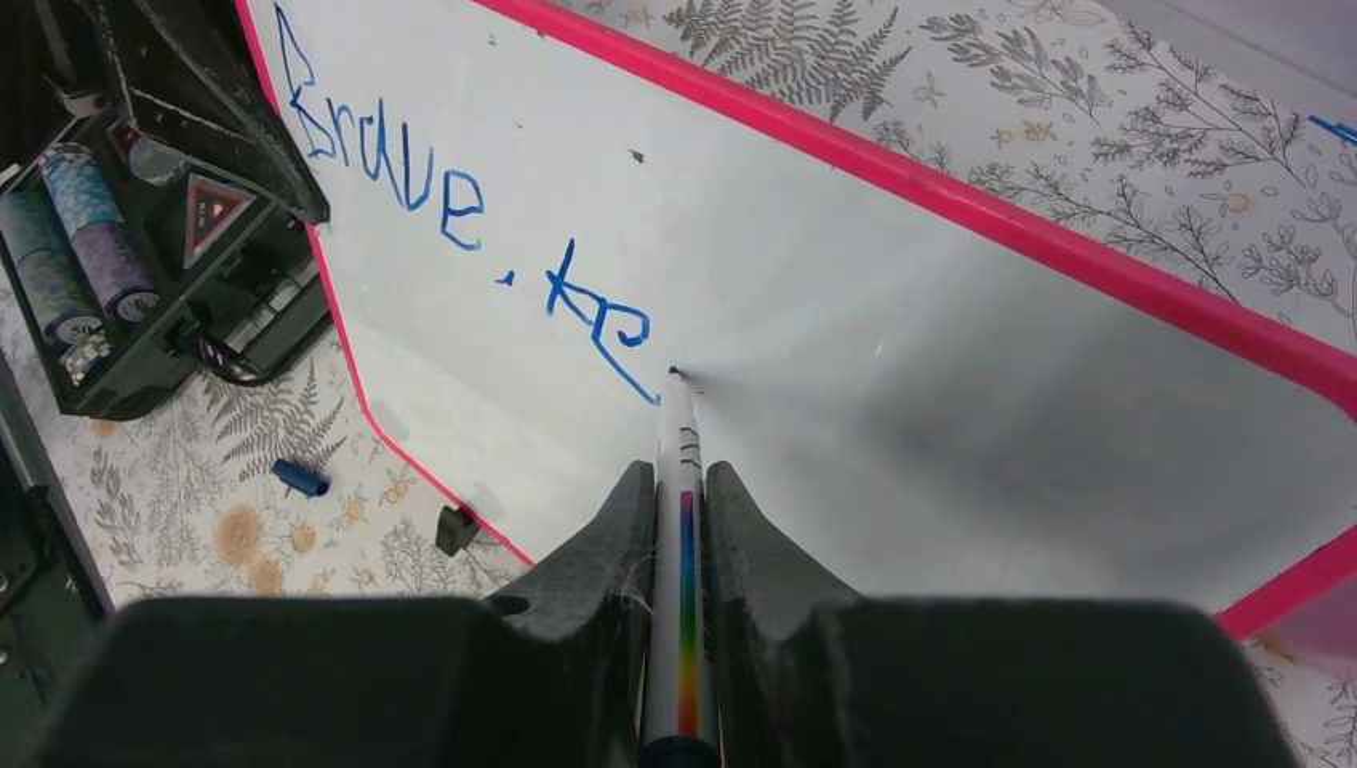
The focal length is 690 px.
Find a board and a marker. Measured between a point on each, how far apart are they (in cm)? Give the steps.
Board: pixel (1010, 423), depth ~ 14.2 cm
Marker: pixel (680, 736), depth ~ 7.7 cm
Offset across the image ~ 7.5 cm
Depth offset = 14.2 - 7.7 = 6.5 cm
Distance = sqrt(offset across the image**2 + depth offset**2) = sqrt(7.5**2 + 6.5**2) = 9.9 cm
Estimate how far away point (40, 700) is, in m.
0.49
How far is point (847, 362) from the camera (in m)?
0.16
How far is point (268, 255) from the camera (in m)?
0.46
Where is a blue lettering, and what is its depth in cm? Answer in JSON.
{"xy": [455, 175], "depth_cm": 22.0}
